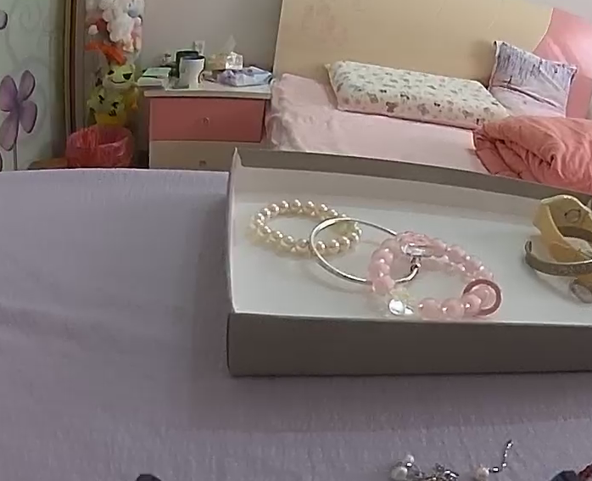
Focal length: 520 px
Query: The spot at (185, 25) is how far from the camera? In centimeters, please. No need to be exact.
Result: 206 centimeters.
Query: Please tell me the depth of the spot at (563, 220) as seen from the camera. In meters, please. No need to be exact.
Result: 0.39 meters.
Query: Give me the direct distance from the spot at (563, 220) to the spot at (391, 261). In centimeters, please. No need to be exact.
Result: 18 centimeters.
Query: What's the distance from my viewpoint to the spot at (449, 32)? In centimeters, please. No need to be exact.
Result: 208 centimeters.
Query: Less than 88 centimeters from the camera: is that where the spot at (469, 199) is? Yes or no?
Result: Yes.
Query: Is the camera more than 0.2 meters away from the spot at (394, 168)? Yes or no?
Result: Yes.
